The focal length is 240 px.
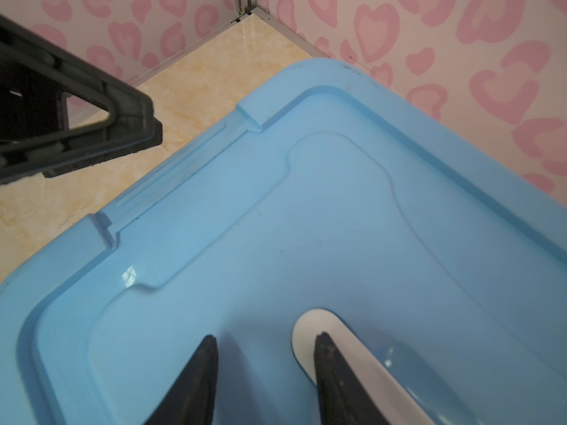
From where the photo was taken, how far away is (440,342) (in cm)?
10.1

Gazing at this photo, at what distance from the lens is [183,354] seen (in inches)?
3.74

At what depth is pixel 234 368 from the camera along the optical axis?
94 mm

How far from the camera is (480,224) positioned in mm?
118

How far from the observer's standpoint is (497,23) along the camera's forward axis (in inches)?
10.44

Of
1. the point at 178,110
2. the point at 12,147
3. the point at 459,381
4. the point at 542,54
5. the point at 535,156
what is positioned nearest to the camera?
the point at 12,147

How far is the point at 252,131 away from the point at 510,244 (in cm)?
13.4

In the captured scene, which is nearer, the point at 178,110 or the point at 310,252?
the point at 310,252

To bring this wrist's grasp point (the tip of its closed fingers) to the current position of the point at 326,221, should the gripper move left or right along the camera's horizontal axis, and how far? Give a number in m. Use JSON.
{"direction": "right", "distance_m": 0.030}

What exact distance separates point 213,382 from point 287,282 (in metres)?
0.045

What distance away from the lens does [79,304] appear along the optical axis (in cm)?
10.1

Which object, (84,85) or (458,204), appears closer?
(84,85)

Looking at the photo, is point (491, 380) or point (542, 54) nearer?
point (491, 380)

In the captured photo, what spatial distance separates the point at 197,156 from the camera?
5.17 inches

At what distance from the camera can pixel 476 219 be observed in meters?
0.119

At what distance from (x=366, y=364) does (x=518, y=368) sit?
0.058 metres

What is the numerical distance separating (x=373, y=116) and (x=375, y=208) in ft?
0.169

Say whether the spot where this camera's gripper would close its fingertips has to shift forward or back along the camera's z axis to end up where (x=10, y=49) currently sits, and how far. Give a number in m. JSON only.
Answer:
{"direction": "back", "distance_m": 0.030}

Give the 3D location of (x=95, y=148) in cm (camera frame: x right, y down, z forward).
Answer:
(-6.9, -2.2, 8.2)

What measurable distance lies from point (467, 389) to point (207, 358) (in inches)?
3.83

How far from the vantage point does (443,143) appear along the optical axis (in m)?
0.129

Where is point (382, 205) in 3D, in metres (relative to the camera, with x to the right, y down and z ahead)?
(0.048, -0.003, 0.121)

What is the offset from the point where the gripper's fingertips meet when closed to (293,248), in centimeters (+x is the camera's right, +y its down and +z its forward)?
(1.4, -3.5, 1.9)

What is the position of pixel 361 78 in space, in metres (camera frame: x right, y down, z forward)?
(0.045, -0.073, 0.143)

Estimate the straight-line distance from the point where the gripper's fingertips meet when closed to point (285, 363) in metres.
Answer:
0.012

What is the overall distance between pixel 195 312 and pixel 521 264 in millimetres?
143

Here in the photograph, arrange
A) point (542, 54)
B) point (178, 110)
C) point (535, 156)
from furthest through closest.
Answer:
point (178, 110) > point (535, 156) > point (542, 54)
